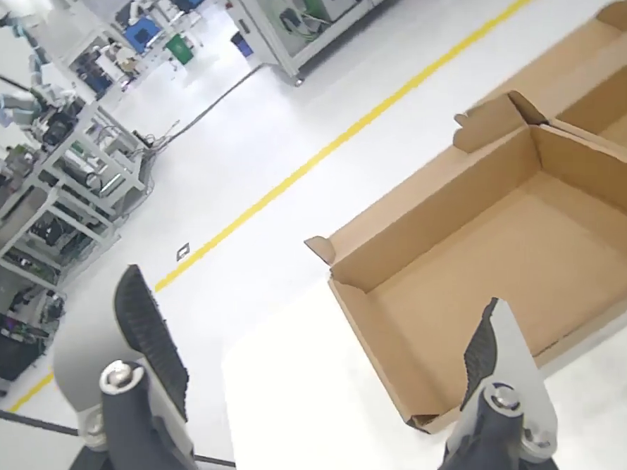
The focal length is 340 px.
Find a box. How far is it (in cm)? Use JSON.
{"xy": [541, 217], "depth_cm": 39.8}
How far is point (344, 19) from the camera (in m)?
2.629
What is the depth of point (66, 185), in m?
3.346
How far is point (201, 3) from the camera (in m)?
5.521
